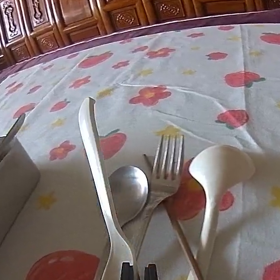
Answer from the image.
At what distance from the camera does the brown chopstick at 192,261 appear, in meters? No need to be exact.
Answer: 0.17 m
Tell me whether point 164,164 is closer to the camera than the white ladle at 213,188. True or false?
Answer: false
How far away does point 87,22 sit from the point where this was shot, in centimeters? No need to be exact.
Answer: 135 cm
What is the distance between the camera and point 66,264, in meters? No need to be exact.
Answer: 0.20 m
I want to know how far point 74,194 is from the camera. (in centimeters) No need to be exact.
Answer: 26 cm
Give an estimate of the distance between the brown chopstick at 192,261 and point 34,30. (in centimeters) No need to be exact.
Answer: 163 cm
